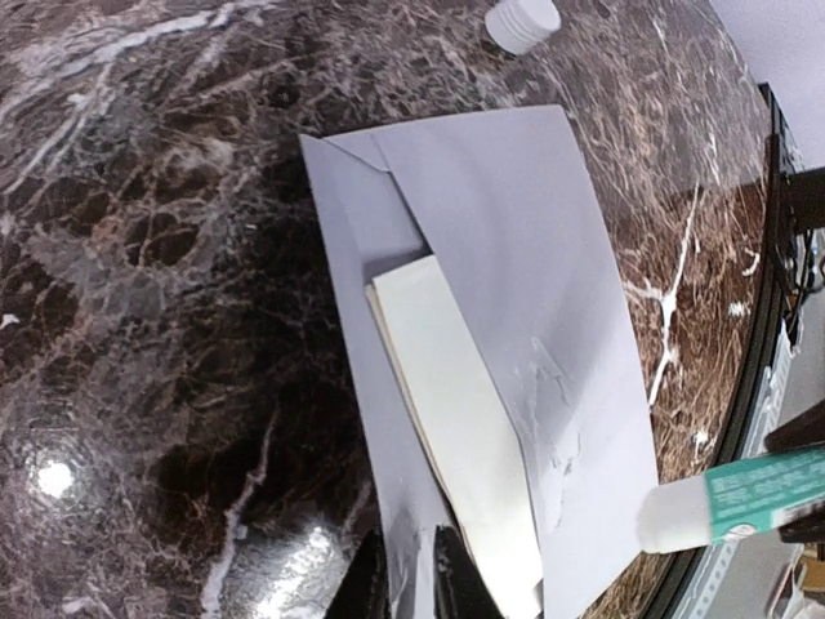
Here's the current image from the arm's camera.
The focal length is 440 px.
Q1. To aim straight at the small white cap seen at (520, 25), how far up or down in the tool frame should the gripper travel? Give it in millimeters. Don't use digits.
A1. one hundred thirty-one millimetres up

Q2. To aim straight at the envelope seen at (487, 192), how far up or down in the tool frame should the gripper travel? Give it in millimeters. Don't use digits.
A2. sixty-four millimetres up

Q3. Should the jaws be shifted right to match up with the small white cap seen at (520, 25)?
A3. yes

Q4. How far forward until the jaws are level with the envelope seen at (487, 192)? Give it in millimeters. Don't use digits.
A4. eighty-nine millimetres

